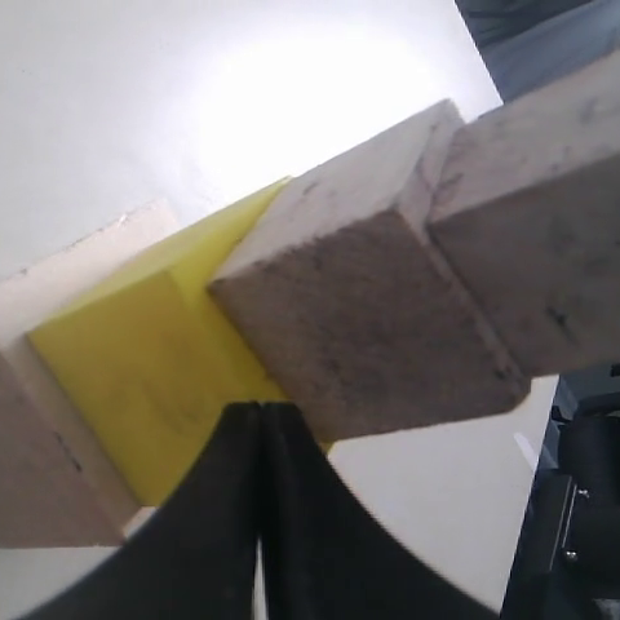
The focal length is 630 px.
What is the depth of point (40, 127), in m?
0.29
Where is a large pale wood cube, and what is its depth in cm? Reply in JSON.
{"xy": [553, 220], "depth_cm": 10.1}
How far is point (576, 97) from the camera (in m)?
0.11
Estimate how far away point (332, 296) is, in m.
0.12
